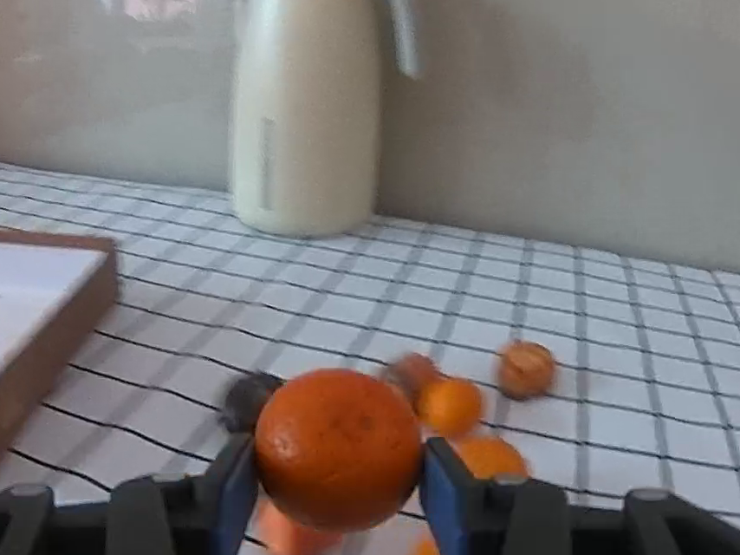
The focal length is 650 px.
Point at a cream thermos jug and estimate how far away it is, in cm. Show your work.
Pixel: (305, 106)
Opposite edges: (235, 69), (379, 92)
Span in the image = sqrt((379 - 235)**2 + (92 - 69)**2) = 146 px
Actual span ~ 12.7 cm
Depth = focal length * actual span / span in the image = 650 * 12.7 / 146 = 56.5 cm
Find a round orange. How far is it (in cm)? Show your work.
Pixel: (339, 446)
Opposite edges: (256, 450), (421, 450)
Span in the image = 421 - 256 = 165 px
Actual span ~ 3.2 cm
Depth = focal length * actual span / span in the image = 650 * 3.2 / 165 = 12.6 cm
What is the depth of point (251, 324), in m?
0.424
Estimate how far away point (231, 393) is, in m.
0.312
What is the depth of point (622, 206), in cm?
57.3
